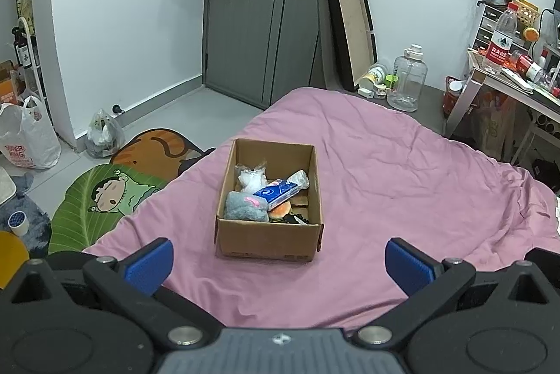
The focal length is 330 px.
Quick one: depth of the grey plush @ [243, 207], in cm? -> Close to 46.4 cm.
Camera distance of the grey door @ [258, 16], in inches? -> 60.3 in.
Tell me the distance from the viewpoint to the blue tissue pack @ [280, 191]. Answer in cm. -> Roughly 55.1 cm from the viewpoint.
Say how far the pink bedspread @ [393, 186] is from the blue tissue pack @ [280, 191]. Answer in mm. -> Roughly 267 mm.
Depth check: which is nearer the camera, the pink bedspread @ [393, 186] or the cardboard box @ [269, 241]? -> The cardboard box is nearer the lens.
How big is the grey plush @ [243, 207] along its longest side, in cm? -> Looks like 6.5 cm.
